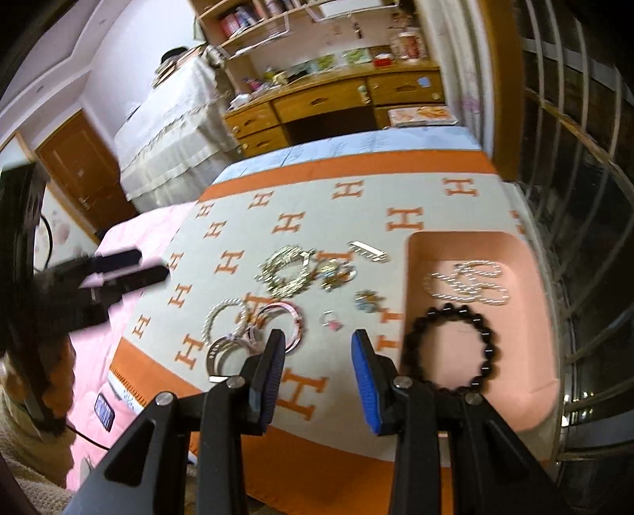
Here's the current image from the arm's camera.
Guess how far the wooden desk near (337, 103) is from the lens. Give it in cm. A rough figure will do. 94 cm.
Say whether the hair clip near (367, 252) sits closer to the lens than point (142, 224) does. Yes.
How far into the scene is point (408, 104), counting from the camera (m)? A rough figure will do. 0.84 m.
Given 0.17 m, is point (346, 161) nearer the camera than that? No.
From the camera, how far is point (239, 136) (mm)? 1215 mm.
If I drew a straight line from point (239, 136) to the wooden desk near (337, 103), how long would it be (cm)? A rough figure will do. 62 cm.
